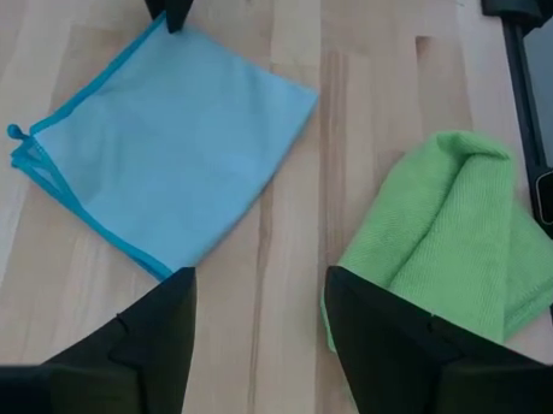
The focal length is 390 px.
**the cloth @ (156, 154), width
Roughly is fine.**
17 centimeters

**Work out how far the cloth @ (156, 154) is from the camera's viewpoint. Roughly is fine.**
32 centimeters

